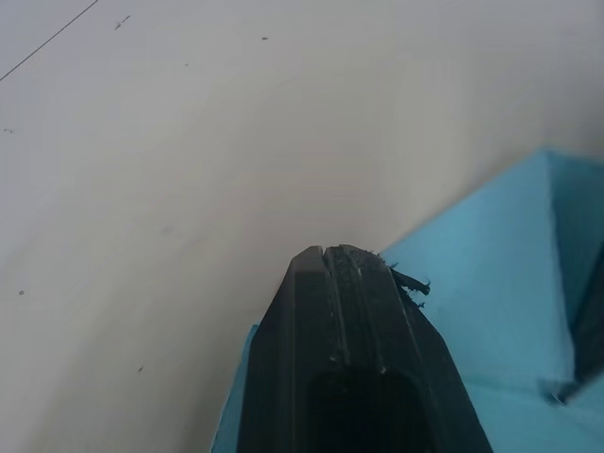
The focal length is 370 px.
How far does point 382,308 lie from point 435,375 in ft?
0.04

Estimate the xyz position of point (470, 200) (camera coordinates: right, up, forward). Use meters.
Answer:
(0.051, 0.008, 0.112)

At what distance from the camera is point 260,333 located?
69mm

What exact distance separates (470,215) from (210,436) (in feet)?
0.29

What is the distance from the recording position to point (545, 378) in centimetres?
8.1

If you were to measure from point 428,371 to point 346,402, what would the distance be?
0.046 feet

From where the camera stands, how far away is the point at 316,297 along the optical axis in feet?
0.22

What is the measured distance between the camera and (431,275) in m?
0.10

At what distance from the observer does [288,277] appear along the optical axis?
0.07m

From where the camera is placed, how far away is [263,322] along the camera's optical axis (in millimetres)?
71

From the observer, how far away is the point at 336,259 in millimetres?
75

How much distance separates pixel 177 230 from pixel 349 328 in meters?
0.07

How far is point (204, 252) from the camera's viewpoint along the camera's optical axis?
111mm

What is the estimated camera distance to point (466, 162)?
12.0 cm

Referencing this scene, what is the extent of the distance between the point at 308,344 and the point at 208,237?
64mm

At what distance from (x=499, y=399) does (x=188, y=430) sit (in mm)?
70

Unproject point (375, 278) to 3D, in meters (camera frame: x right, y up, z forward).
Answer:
(0.014, -0.010, 0.071)

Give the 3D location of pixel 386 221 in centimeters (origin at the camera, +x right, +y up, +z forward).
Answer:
(2.5, 0.1, 11.2)
